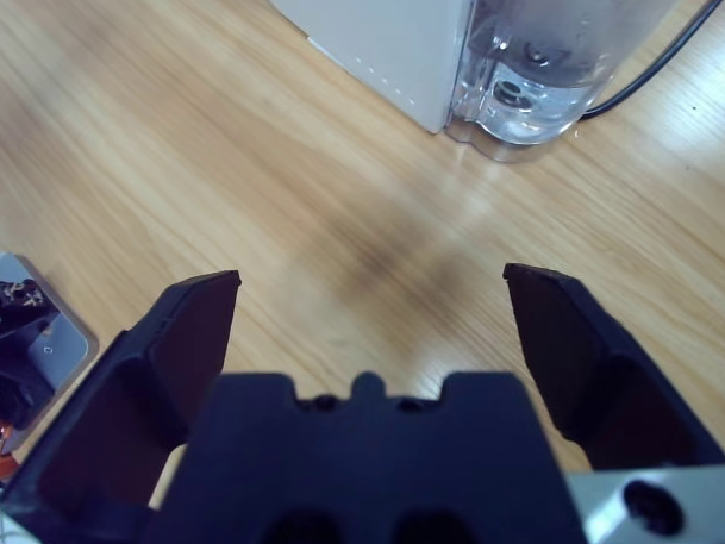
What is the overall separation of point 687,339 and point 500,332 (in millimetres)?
116

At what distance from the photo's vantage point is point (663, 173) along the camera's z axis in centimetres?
23.3

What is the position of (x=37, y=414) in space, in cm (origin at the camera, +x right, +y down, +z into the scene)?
(-23.1, 10.1, 24.3)

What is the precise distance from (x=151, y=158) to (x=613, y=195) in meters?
0.332

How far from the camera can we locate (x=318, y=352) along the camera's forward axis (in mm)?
239

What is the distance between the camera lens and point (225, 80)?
0.919 feet

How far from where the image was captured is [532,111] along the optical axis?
191mm

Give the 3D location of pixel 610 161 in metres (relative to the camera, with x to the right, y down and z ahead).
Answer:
(0.167, -0.074, 0.239)

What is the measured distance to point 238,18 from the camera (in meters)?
0.288

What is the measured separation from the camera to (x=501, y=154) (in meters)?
0.239

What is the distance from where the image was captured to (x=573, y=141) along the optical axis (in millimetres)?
243

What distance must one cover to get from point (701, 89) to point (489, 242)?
18.3cm

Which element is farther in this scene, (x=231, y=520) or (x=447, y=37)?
(x=447, y=37)

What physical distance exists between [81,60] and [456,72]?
311 mm

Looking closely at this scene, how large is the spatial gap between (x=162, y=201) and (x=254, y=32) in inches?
5.88

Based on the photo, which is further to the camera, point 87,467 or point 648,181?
point 648,181

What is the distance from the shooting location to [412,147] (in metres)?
0.255

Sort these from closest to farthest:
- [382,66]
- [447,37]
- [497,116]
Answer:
[447,37]
[497,116]
[382,66]

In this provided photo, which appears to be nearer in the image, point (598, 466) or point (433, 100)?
point (598, 466)

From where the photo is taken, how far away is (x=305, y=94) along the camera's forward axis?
271 millimetres

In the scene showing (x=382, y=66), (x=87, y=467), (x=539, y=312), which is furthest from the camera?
(x=382, y=66)

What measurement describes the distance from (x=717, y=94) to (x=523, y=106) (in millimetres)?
171

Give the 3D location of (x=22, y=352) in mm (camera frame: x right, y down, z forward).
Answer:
(-246, 58, 250)
